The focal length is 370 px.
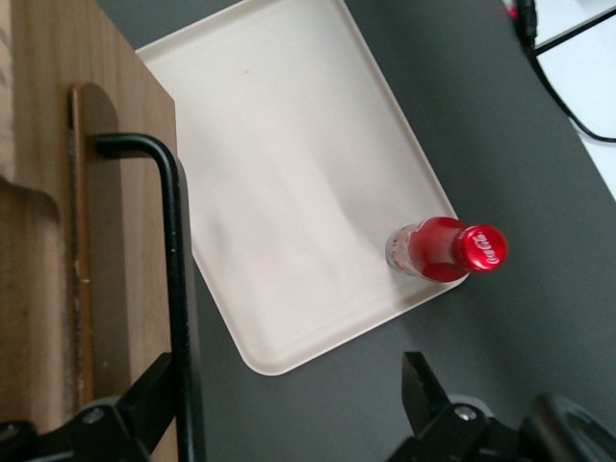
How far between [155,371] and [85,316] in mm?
32

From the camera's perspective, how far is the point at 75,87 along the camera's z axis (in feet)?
0.454

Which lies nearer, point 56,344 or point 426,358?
point 56,344

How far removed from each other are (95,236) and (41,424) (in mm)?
63

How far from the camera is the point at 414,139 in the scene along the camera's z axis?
1.343 feet

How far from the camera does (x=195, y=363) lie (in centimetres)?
13.7

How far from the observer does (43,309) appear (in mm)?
122

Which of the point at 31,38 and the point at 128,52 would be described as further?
the point at 128,52

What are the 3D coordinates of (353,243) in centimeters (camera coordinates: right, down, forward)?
(4.5, 1.3, 40.8)

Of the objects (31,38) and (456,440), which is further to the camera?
(31,38)

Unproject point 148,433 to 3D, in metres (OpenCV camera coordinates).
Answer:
(-0.049, 0.061, 0.111)

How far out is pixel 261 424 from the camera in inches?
15.64

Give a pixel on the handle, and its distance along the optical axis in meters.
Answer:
(173, 242), 0.138 meters

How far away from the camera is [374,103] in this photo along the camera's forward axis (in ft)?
1.365

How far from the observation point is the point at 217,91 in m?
0.414

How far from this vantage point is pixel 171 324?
0.134 meters

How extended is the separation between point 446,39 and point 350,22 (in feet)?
0.365

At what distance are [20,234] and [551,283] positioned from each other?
467mm
